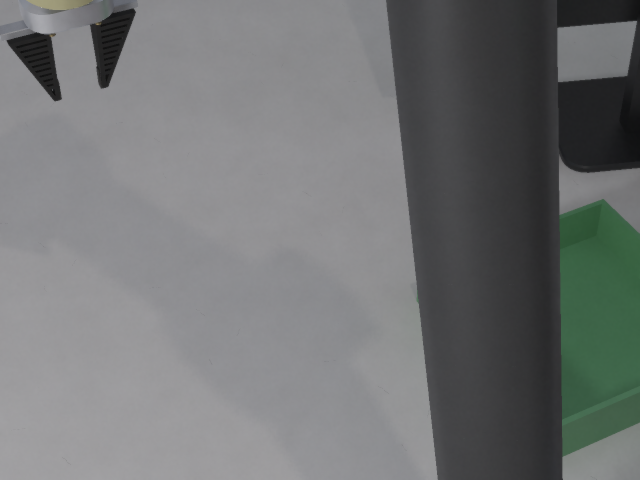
Input: The surface at x=624, y=136 — depth?
Output: Maybe 132.7 centimeters.
Input: How far away from the viewer does the surface at x=351, y=283 sit?
Output: Its depth is about 117.8 centimeters.
Input: Are the camera and the surface at x=598, y=213 separated by more than 73 centimeters?
Output: Yep.
Input: For this image, determine the depth of the surface at x=569, y=297.
Output: Its depth is about 114.9 centimeters.
Input: So how far away from us is the surface at x=218, y=348 in this picture?
Output: Close to 111.8 centimeters.
Input: Range to the surface at x=449, y=357?
Output: Looks like 59.2 centimeters.
Input: Checking: how far is the surface at x=596, y=111 from my camera right now?
Output: It's roughly 136.5 centimeters from the lens.
